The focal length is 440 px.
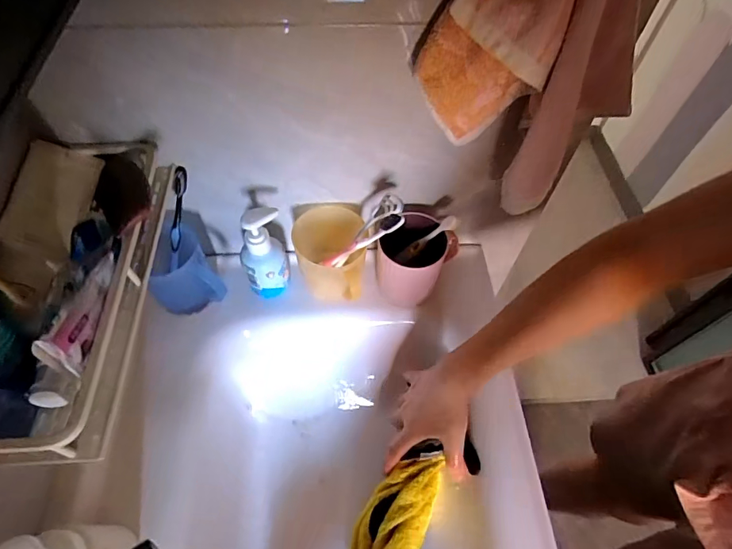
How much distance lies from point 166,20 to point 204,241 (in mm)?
307

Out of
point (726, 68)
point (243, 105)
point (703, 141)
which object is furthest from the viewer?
point (703, 141)

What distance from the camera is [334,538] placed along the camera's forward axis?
574 millimetres

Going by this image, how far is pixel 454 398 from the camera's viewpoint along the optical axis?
1.540ft

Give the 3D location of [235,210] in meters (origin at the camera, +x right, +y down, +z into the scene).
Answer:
(-0.161, -0.079, 0.545)

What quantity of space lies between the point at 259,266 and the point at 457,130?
27.1 cm

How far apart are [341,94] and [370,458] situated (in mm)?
476

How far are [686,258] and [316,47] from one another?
35.3 cm

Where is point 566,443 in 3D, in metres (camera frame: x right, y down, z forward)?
(0.468, 0.394, 1.029)

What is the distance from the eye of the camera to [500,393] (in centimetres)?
53.4

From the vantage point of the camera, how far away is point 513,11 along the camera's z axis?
12.51 inches

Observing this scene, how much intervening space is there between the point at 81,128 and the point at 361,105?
0.273m

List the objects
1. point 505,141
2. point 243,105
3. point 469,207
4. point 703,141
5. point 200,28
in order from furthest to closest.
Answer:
point 703,141 → point 469,207 → point 505,141 → point 243,105 → point 200,28

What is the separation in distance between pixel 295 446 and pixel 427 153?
431 mm

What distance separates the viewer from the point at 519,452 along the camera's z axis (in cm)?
51.2

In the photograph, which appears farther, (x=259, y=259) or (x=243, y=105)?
(x=259, y=259)

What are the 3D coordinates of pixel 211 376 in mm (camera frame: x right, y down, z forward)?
(-207, 136, 592)

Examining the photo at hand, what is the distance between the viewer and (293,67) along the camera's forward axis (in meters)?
0.394

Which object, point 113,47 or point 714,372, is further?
point 714,372

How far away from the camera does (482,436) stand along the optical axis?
1.720ft

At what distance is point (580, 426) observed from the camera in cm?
105.0

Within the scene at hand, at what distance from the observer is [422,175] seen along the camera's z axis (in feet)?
1.678
